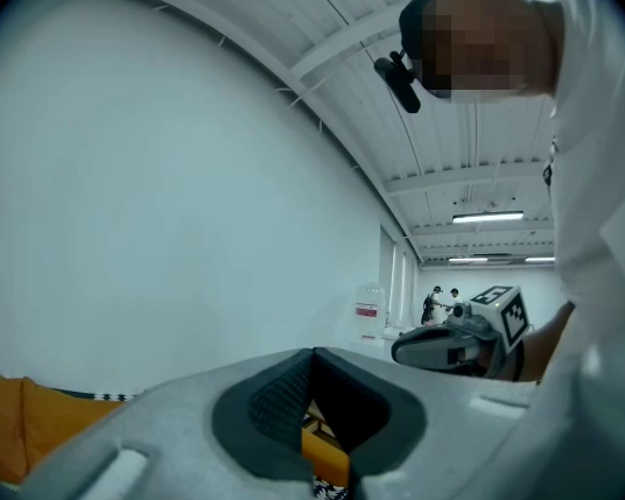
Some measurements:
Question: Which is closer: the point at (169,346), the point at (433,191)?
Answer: The point at (169,346).

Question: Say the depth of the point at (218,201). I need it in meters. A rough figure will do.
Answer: 0.9 m.

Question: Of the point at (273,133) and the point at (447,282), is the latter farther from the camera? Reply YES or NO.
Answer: YES.

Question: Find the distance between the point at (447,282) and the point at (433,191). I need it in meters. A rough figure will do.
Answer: 3.5 m.

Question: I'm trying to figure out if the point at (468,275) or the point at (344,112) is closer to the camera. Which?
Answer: The point at (344,112).

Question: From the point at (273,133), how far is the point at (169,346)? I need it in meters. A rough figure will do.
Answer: 1.5 m.

